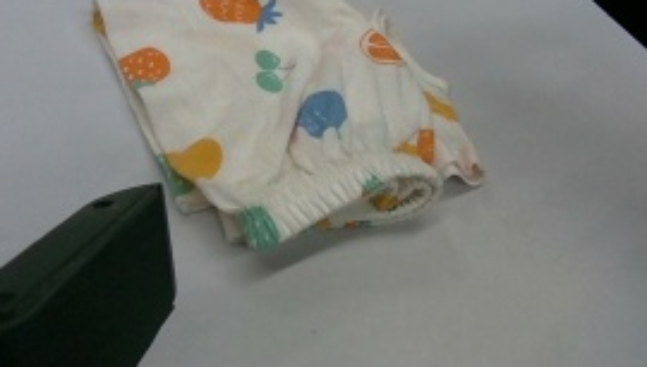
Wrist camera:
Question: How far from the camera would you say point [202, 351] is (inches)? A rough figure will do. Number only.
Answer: 7

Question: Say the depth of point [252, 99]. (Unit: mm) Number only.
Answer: 237

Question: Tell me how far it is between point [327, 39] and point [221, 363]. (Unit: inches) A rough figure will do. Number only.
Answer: 7

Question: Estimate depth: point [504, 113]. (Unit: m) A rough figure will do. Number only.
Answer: 0.32

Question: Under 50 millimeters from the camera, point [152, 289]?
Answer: No

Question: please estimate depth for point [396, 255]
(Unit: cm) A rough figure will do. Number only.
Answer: 23

